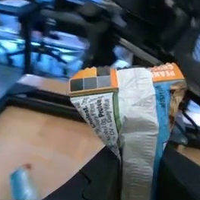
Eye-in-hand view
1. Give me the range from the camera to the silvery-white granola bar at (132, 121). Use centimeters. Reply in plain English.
Its depth is about 8.5 cm.
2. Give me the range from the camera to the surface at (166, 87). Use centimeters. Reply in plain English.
Its depth is about 9.0 cm.
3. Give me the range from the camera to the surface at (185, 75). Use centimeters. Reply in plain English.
Its depth is about 21.9 cm.
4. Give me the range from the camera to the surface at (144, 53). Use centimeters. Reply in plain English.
Its depth is about 26.4 cm.
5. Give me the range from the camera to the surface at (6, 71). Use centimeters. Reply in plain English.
Its depth is about 241.0 cm.
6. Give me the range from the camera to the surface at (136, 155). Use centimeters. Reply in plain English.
Its depth is about 8.5 cm.
